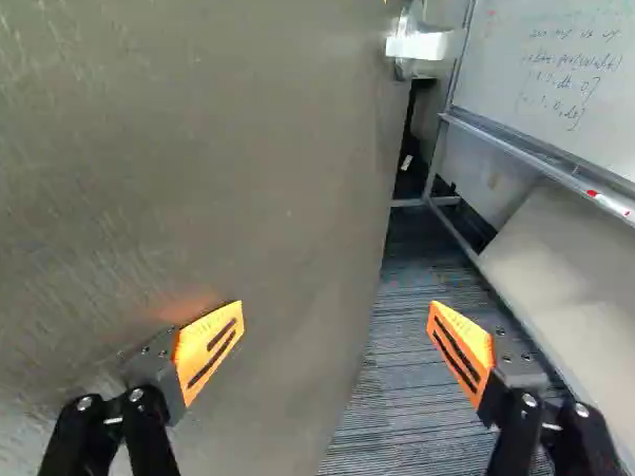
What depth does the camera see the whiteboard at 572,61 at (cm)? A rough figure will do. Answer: 74 centimeters
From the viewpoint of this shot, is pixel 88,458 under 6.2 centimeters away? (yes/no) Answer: no
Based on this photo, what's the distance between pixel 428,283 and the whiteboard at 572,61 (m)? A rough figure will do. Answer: 0.99 meters
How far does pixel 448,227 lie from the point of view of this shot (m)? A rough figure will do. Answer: 1.54 meters
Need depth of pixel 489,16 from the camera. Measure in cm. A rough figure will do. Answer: 109 centimeters
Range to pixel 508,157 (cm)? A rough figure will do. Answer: 137 centimeters
